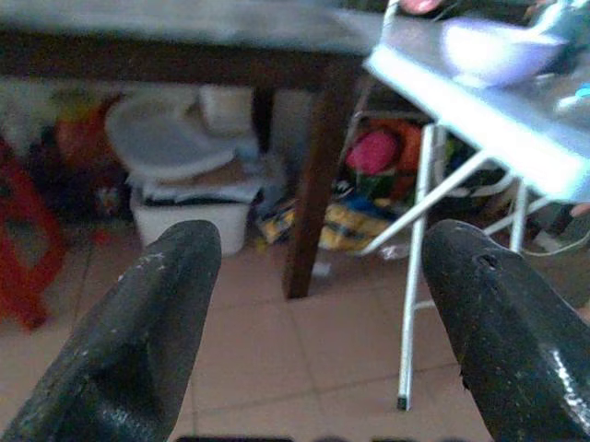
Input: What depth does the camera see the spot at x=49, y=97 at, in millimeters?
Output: Estimated at 918 millimeters.
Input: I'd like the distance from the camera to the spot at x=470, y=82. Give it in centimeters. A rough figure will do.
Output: Depth: 45 centimeters.
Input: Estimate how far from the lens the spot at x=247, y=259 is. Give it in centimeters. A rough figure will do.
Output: Close to 110 centimeters.
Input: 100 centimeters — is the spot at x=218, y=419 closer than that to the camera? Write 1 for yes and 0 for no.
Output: 1
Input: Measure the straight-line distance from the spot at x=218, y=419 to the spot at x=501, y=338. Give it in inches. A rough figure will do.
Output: It's about 33 inches.
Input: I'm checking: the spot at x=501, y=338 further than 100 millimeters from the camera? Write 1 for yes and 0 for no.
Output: 0
